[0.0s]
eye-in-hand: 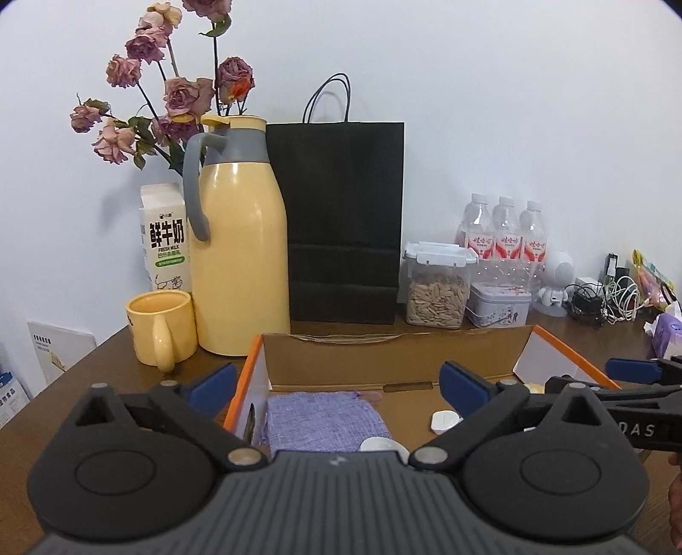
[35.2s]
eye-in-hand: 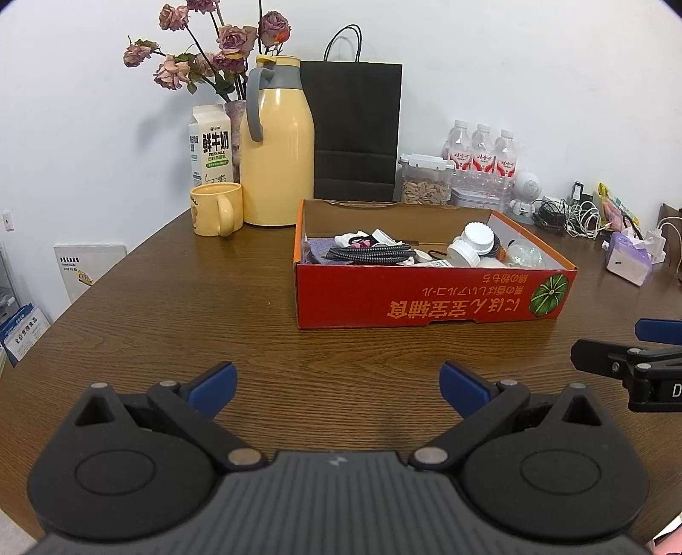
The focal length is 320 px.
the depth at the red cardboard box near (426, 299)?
Around 0.301 metres
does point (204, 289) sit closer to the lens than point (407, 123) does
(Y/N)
Y
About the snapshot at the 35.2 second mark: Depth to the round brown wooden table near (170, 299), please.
Around 0.348 metres
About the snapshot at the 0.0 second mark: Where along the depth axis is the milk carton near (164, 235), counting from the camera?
Around 0.452 metres
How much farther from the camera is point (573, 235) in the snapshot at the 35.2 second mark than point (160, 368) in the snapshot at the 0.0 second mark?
0.361 metres
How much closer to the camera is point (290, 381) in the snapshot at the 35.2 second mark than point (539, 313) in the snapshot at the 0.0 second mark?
0.325 metres
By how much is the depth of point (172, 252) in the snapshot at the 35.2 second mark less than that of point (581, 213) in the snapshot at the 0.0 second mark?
0.098 metres
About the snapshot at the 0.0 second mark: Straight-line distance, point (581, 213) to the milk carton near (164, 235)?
Around 0.852 metres
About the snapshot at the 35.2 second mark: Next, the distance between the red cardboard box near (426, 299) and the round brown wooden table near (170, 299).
Around 0.293 metres
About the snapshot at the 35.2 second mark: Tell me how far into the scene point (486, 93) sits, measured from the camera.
Around 0.633 metres
